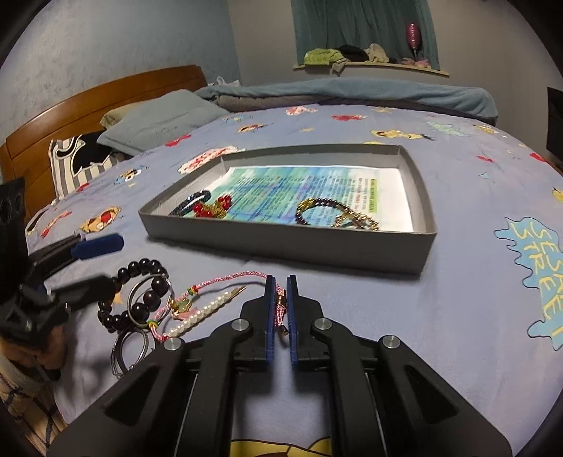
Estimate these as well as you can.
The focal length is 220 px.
estimated 3D distance, point column 280, row 117 to point column 402, row 90 ... 650 millimeters
camera-to-printed sheet located at column 310, row 186 distance ... 256 millimeters
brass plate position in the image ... no brass plate in view
small gold charm position in the image ... column 181, row 306
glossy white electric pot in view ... N
